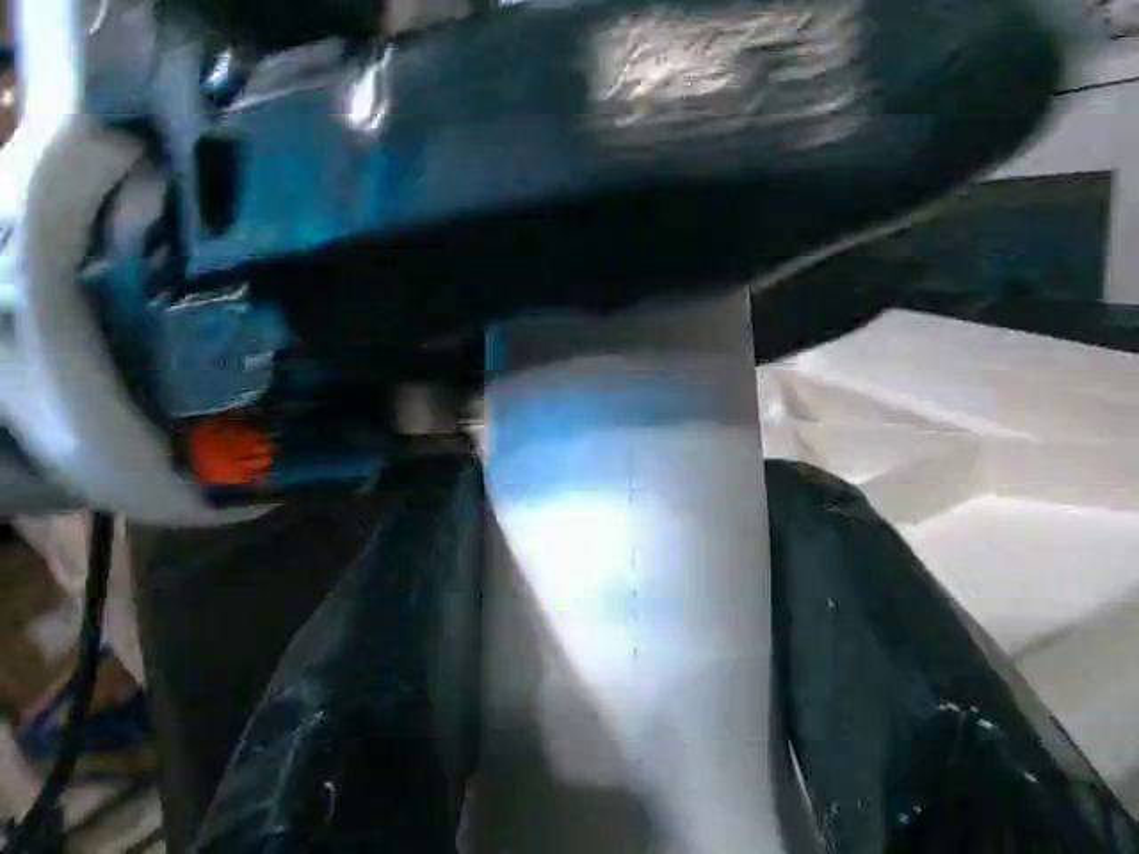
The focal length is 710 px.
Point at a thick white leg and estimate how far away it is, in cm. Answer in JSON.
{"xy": [627, 728], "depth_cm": 8.4}
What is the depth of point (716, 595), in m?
0.09
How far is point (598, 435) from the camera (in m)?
0.09
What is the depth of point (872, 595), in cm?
7.0
